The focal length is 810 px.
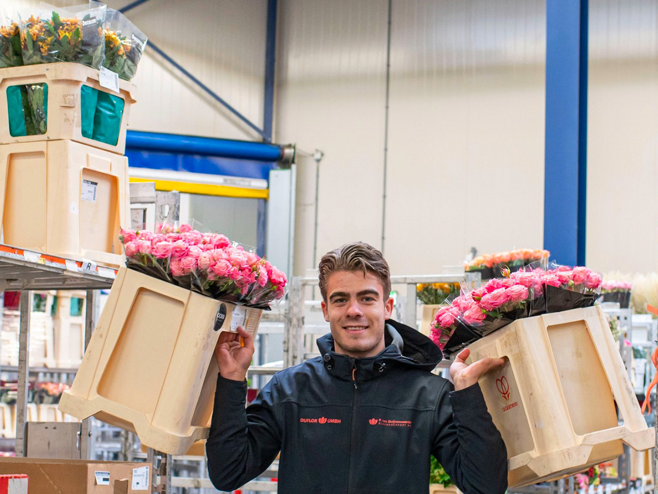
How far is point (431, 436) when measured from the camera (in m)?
2.44

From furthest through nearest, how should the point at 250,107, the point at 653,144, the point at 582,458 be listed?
1. the point at 250,107
2. the point at 653,144
3. the point at 582,458

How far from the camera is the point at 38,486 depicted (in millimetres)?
2688

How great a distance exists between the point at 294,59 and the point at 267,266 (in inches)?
415

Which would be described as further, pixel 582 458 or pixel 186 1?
pixel 186 1

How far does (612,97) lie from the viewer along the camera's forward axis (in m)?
10.7

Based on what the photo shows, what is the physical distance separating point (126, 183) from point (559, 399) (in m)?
1.95

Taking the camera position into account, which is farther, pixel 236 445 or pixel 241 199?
pixel 241 199

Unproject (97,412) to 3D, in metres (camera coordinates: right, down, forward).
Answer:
(-0.69, 0.49, 2.42)

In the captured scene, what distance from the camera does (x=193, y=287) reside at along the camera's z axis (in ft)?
7.79

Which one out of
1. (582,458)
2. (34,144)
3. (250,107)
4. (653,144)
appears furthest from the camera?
(250,107)

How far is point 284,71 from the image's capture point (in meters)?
12.7

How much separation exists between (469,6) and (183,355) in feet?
33.7

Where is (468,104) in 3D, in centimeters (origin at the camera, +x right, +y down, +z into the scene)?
(196, -201, 1147)

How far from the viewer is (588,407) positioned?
7.69 feet

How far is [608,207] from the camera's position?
10.5m

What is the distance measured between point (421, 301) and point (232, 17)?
7949 millimetres

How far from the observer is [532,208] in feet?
35.9

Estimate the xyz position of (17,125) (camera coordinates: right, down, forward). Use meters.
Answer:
(-1.19, -0.47, 3.12)

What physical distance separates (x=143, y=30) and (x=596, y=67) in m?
6.43

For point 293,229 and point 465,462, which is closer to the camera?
point 465,462

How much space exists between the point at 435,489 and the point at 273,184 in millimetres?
7544

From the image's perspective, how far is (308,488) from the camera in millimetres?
2436
